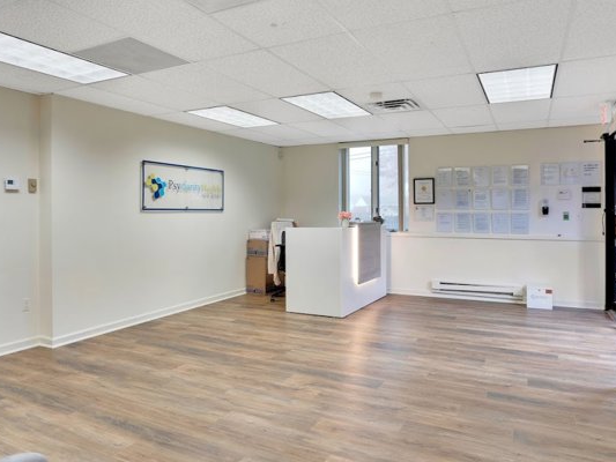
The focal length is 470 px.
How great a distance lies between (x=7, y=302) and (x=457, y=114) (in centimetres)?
500

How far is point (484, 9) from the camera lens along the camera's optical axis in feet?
8.78

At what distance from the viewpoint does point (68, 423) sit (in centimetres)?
282

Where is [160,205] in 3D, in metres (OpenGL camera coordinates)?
(-1.76, 0.31, -5.56)

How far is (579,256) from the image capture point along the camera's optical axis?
617cm

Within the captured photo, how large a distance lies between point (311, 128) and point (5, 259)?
3841 millimetres

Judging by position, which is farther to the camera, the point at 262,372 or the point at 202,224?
the point at 202,224

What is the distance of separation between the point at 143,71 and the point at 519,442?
3.62 metres

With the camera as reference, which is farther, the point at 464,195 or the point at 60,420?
the point at 464,195

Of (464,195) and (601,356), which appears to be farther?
(464,195)

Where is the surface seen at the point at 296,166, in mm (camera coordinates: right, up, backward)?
(-201, 1092, -8005)

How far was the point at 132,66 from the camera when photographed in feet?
11.7

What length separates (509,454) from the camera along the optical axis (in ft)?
8.06

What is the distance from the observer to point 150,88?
4.20 metres

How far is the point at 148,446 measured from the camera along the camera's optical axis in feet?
8.36

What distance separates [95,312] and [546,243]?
18.4 feet

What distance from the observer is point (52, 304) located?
14.3ft

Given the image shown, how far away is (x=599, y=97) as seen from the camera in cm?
466

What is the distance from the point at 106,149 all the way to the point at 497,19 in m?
3.87

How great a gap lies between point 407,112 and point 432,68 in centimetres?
158

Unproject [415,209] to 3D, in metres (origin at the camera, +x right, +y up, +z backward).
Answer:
(1.59, 0.32, -7.03)

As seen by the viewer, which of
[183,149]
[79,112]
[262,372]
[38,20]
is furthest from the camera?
[183,149]

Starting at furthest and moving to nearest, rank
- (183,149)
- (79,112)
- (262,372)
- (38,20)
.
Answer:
(183,149) → (79,112) → (262,372) → (38,20)
